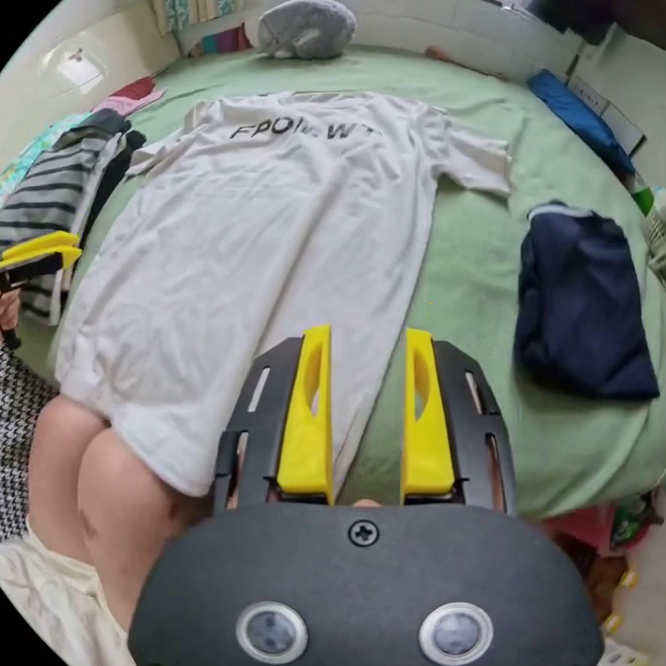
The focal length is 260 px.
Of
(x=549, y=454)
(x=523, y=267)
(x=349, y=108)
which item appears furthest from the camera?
(x=349, y=108)

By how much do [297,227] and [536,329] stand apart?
0.272m

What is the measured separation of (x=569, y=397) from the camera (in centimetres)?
19.0

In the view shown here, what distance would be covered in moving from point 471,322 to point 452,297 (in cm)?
3.2

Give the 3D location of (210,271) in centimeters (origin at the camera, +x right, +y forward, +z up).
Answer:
(-13.7, 26.6, 6.7)

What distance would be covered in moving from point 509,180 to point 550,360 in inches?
11.41

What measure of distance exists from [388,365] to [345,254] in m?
0.117

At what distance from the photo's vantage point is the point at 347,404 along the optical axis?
20.1 cm

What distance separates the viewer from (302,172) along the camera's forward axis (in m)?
0.303

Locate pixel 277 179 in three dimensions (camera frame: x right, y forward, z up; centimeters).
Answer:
(-7.9, 30.6, 20.2)

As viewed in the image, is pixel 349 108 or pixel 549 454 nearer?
pixel 549 454

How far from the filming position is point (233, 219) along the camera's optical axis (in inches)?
11.38

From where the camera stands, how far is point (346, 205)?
26.9 cm

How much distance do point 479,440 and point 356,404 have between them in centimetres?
14.3

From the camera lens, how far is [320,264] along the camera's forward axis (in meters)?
0.249

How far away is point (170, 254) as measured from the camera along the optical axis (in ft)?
0.939

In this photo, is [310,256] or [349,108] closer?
[310,256]

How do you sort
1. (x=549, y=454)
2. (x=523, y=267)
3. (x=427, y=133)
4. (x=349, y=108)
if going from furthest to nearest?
(x=349, y=108) → (x=427, y=133) → (x=523, y=267) → (x=549, y=454)

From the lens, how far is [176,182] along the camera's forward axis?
0.334 meters

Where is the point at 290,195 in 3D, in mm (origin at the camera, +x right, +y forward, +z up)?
(-56, 289, 166)

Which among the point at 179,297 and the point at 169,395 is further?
the point at 179,297

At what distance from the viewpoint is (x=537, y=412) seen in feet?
0.634

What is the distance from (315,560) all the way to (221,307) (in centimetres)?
24.5
